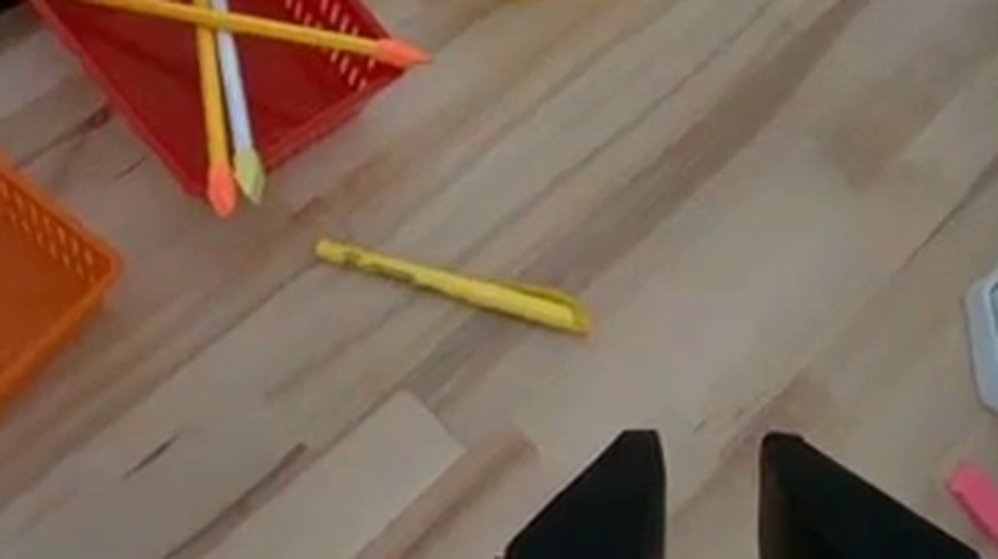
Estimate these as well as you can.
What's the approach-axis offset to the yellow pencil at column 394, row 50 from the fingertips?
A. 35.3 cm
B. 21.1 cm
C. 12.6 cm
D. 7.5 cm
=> A. 35.3 cm
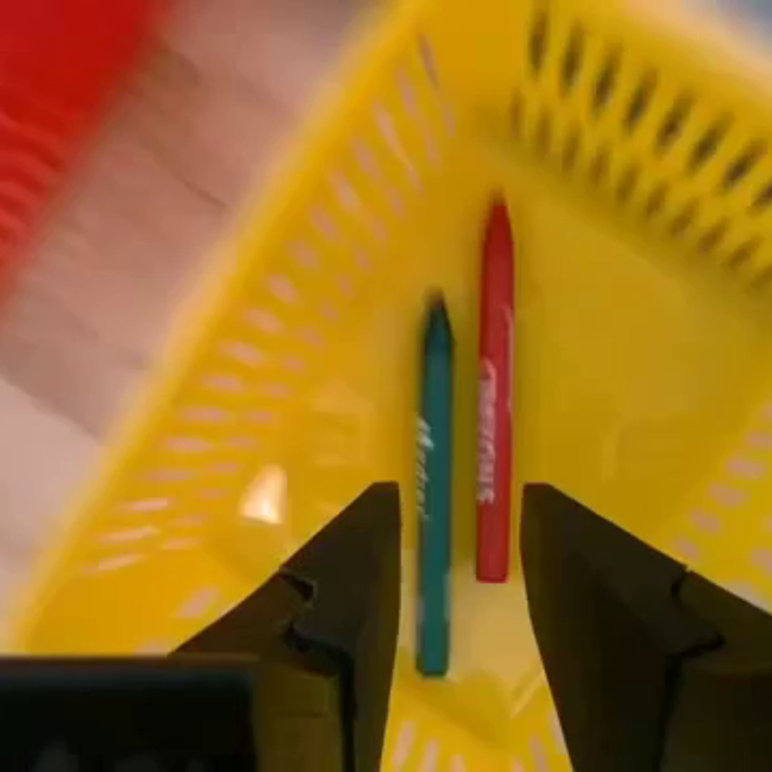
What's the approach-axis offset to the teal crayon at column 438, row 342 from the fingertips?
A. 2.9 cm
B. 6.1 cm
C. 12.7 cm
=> B. 6.1 cm
